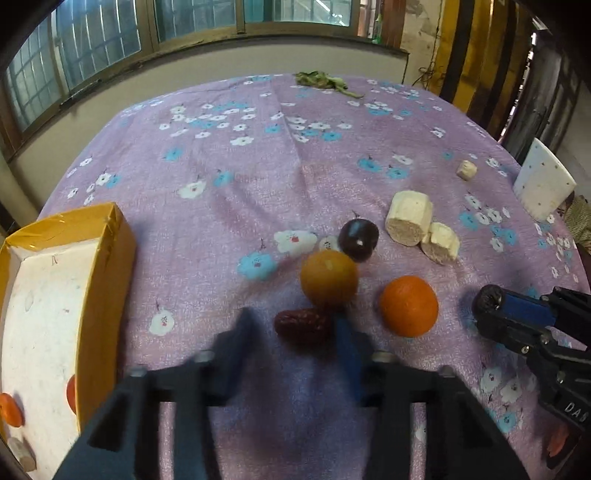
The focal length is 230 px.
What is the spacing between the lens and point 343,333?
3.83 inches

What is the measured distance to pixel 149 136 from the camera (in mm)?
256

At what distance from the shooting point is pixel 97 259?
0.10 m

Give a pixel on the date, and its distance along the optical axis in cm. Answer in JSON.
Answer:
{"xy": [303, 326], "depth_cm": 11.0}

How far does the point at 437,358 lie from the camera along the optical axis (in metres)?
0.11

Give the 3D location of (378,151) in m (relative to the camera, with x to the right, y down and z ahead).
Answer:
(0.097, -0.116, 0.223)

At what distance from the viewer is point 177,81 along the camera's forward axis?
2.513ft

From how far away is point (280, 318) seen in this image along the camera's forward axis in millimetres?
115

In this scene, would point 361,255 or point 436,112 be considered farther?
point 436,112

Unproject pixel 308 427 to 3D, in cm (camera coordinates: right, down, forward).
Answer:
(0.9, 8.9, 9.1)

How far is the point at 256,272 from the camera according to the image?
0.14 metres

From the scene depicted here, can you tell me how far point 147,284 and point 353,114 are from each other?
0.34 meters

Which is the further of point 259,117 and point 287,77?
point 287,77

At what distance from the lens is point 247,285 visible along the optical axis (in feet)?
0.44

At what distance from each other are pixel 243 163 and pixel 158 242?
4.30 inches

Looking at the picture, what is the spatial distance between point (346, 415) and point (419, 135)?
34.9 centimetres

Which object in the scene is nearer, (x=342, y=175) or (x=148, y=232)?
(x=148, y=232)

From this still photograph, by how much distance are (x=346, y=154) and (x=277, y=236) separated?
129 millimetres
